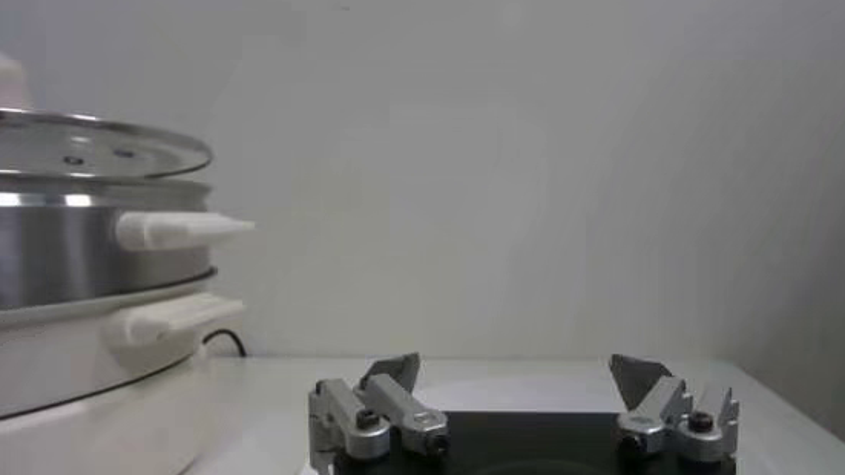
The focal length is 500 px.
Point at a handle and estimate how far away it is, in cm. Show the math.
Location: (147, 230)
Opposite edges: (115, 231), (244, 231)
Size in the image = 244 - 115 = 129 px
Real size: about 8.1 cm
Distance from the camera = focal length * real size / size in the image = 500 * 8.1 / 129 = 31.4 cm
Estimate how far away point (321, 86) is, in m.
0.658
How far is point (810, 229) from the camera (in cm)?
67.2
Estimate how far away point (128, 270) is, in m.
0.311
